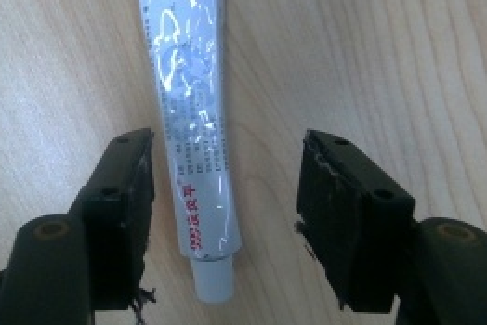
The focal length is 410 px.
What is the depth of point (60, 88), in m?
0.141
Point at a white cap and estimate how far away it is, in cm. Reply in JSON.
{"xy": [212, 272], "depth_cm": 13.8}
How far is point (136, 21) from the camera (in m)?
0.139
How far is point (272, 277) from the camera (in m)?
0.161
